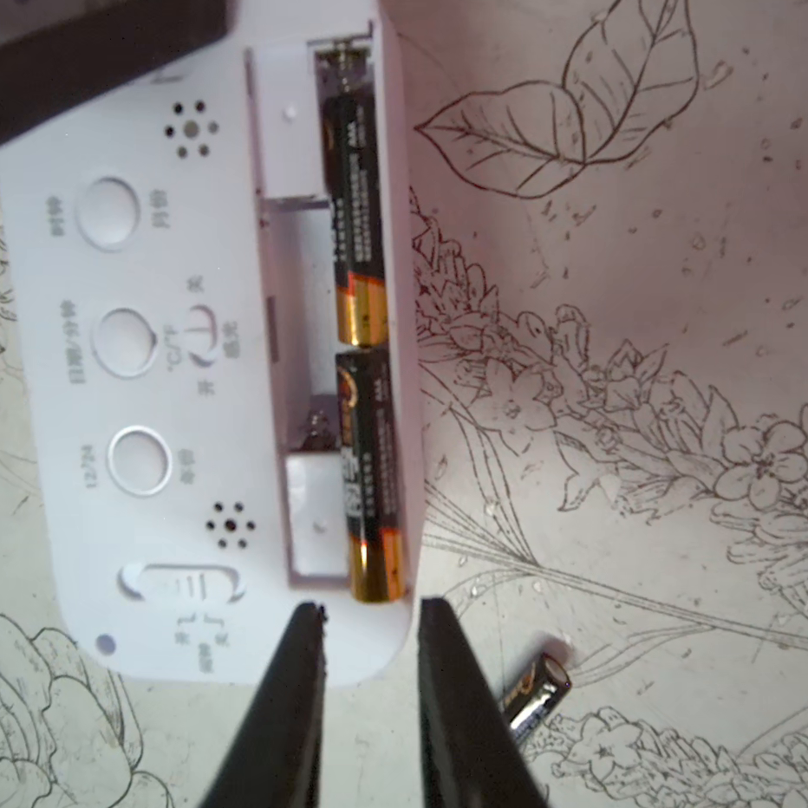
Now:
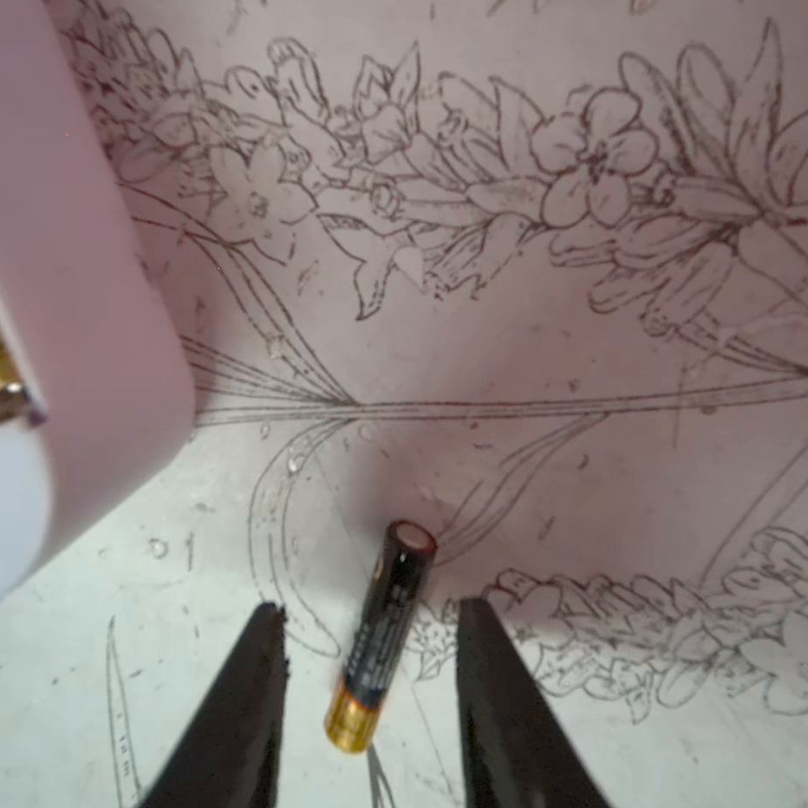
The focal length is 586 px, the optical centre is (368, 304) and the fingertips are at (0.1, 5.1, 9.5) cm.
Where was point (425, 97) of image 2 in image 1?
[660, 381]
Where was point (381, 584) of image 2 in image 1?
[521, 694]
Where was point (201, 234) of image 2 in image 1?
[462, 414]
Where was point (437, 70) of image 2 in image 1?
[674, 367]
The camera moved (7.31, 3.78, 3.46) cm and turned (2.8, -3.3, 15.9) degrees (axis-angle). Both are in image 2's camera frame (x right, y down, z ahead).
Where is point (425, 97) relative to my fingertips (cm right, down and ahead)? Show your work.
In image 1: (660, 381)
Lens distortion: small
With the camera's turn undone = (660, 381) rotated by (-2.8, 3.3, -15.9) degrees = (719, 322)
Parallax in x = 719 − 425 = 294 px
Pixels from centre = 719 − 368 = 351 px
Depth = (focal length × move right − pixels from centre × move ahead) ÷ parallax = (586 × 7.31 − 351 × 3.46) ÷ 294 = (4283.66 − 1214.46) ÷ 294 = 3069.2 ÷ 294 = 10.4 cm
Right of the camera ≈ 1.0 cm
Down from the camera ≈ -3.4 cm
Offset = (right, down, depth) − fingertips = (1.0, -3.4, 10.4) − (0.1, 5.1, 9.5) = (0.9, -8.5, 0.9) cm
Between the fingers? no
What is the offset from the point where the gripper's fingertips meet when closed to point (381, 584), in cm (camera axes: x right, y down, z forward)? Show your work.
In image 1: (521, 694)
Lens distortion: small
With the camera's turn undone = (521, 694) rotated by (-2.8, 3.3, -15.9) degrees = (675, 680)
Parallax in x = 675 − 381 = 294 px
Pixels from centre = 675 − 368 = 307 px
Depth = (focal length × move right − pixels from centre × move ahead) ÷ parallax = (586 × 7.31 − 307 × 3.46) ÷ 294 = (4283.66 − 1062.22) ÷ 294 = 3221.44 ÷ 294 = 11.0 cm
Right of the camera ≈ 0.2 cm
Down from the camera ≈ 4.9 cm
Offset = (right, down, depth) − fingertips = (0.2, 4.9, 11.0) − (0.1, 5.1, 9.5) = (0.1, -0.2, 1.5) cm
Between the fingers? maybe
